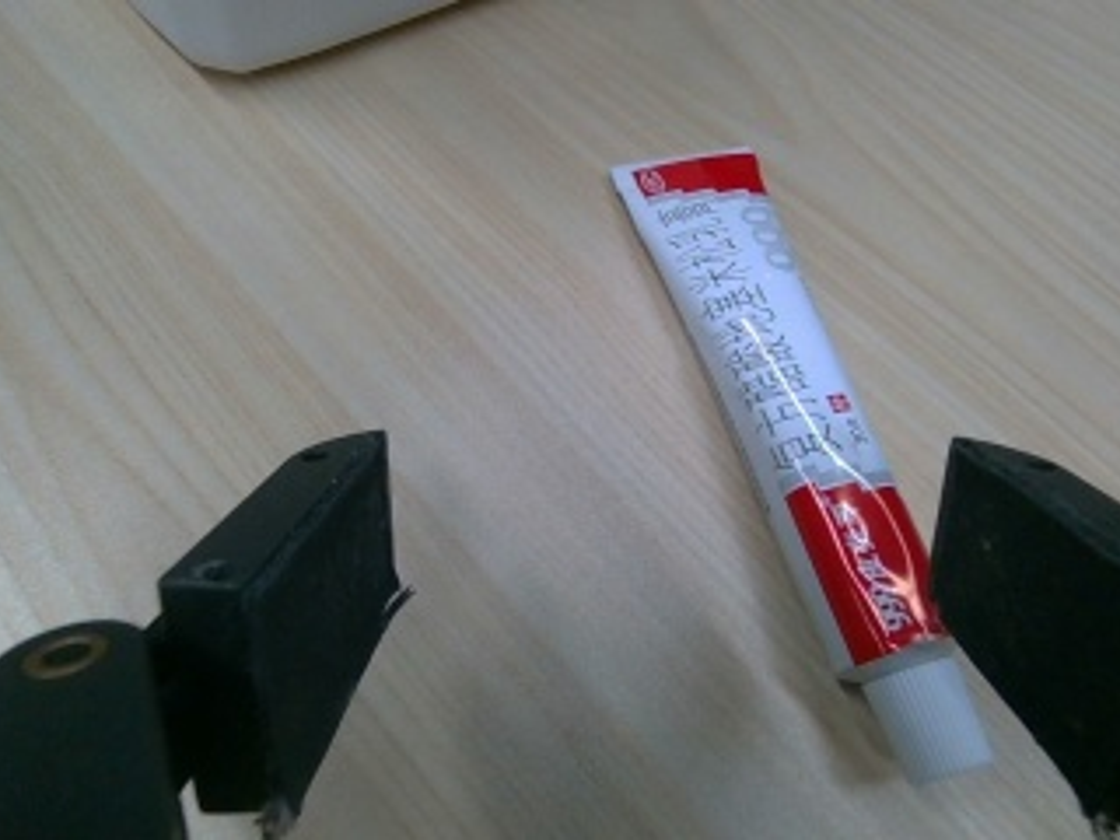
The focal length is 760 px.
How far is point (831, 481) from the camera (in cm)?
13.0
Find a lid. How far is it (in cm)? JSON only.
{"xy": [918, 694], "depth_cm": 11.7}
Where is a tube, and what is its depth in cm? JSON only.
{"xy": [698, 201], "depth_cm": 16.5}
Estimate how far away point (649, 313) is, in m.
0.162
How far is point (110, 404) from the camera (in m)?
0.132
